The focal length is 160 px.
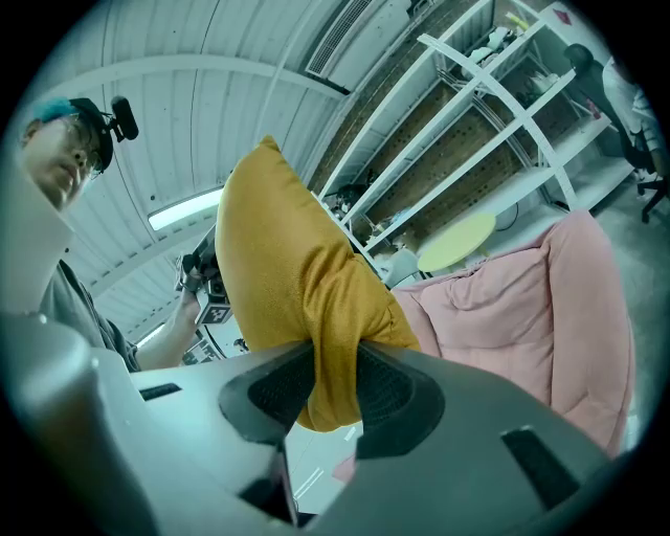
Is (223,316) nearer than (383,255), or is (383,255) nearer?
(223,316)

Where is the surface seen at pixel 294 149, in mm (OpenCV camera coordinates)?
(-643, -1719, 2092)

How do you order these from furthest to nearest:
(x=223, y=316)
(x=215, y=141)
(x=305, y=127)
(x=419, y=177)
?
(x=305, y=127), (x=419, y=177), (x=215, y=141), (x=223, y=316)

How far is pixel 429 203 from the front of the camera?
1.703 meters

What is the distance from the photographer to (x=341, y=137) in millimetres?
1897

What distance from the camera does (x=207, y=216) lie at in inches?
74.47

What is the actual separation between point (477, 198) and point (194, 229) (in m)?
3.589

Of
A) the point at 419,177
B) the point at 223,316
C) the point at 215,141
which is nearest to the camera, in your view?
the point at 223,316

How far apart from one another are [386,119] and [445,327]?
1782mm

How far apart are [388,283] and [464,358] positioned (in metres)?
1.269

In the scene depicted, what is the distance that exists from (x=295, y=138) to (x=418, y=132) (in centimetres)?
164.7

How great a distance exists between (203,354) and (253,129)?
569.6cm

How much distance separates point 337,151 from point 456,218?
1.847m

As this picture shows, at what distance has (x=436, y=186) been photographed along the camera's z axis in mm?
1550

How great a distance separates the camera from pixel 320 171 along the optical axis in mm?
2362

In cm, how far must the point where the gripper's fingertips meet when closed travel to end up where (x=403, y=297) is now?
50.8

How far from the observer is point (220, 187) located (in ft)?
4.561

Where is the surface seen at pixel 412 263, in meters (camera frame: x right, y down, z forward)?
(0.728, 0.025, 1.411)

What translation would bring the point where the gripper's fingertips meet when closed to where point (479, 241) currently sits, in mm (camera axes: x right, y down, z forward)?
(661, -141, 462)

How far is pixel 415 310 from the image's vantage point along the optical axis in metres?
0.492

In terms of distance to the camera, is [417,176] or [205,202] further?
[417,176]

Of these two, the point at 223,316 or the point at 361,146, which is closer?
the point at 223,316

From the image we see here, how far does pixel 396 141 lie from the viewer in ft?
5.067

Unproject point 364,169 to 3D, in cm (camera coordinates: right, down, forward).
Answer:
(38.2, -123.3, 193.0)

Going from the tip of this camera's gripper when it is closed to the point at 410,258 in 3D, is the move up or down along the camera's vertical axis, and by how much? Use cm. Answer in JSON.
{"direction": "up", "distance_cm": 7.8}

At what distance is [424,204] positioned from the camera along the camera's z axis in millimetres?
1231

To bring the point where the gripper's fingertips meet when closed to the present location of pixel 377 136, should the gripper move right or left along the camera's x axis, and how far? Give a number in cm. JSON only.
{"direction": "right", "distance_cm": 44.7}
